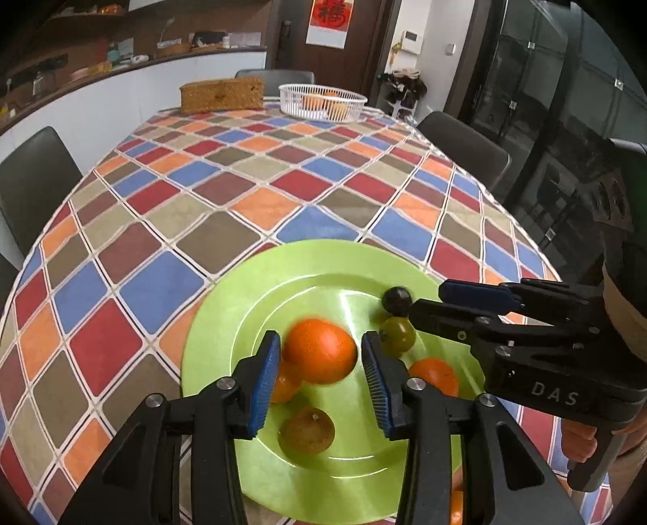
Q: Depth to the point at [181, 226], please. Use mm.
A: 240 millimetres
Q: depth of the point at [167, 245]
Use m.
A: 0.220 metres
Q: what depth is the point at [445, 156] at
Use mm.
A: 573 millimetres
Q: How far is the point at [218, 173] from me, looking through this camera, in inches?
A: 12.7 inches
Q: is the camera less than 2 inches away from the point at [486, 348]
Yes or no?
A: no
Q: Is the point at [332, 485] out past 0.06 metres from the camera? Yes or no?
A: yes
